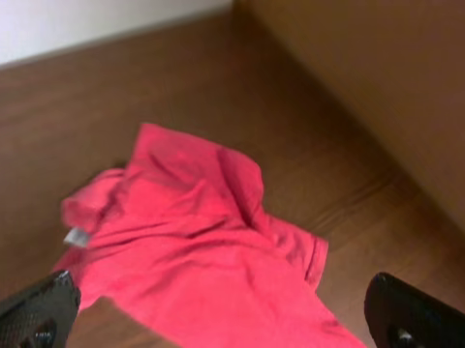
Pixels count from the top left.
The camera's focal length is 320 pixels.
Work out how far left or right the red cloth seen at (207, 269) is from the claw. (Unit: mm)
left 14 millimeters
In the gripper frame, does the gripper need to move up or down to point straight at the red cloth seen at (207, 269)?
down
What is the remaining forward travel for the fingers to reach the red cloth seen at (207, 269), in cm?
about 17.1 centimeters
